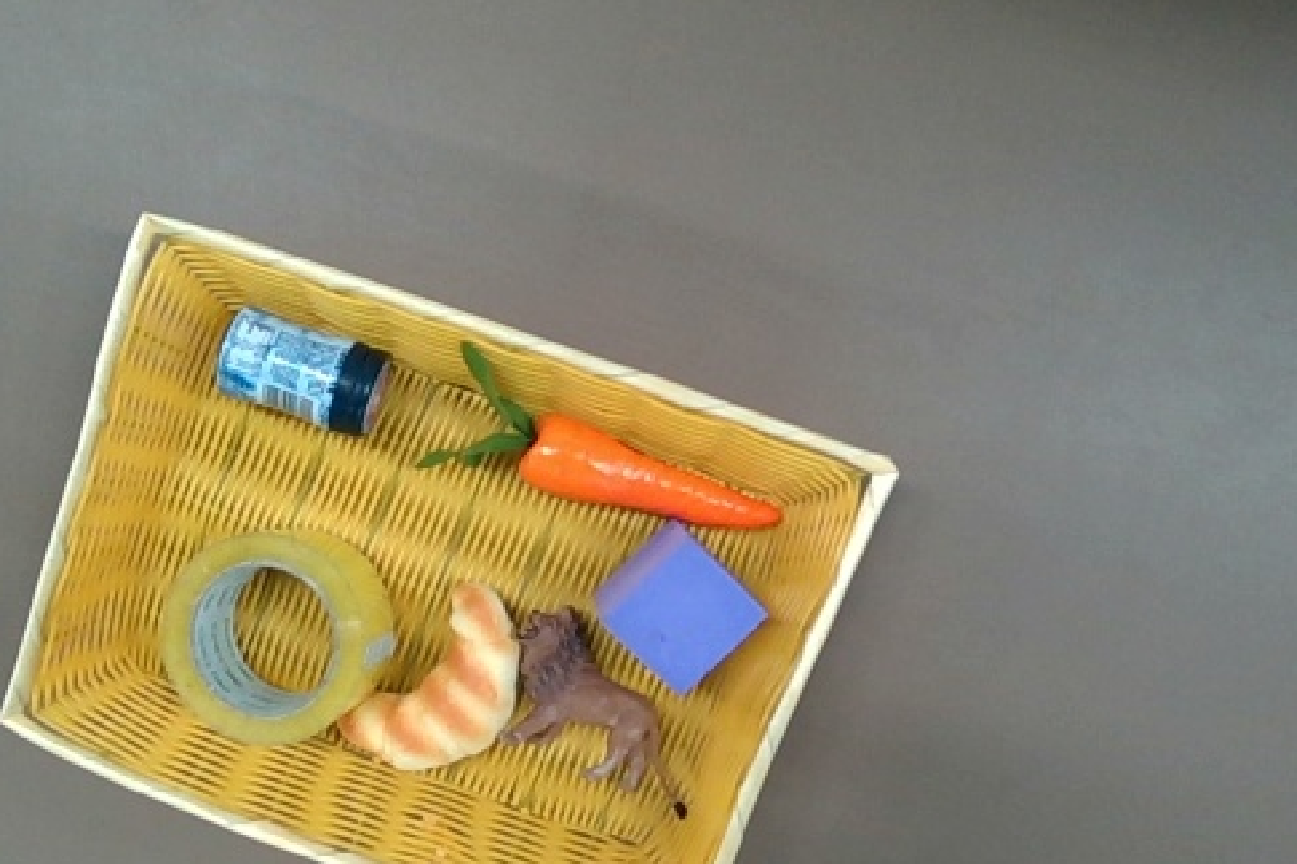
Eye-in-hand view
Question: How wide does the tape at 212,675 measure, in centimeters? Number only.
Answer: 12.0

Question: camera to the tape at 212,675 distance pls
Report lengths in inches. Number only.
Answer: 21.4

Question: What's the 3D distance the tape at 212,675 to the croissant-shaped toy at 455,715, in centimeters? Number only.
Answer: 13.0

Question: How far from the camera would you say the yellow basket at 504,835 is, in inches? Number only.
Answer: 22.8

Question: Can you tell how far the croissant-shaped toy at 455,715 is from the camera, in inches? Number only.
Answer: 21.9

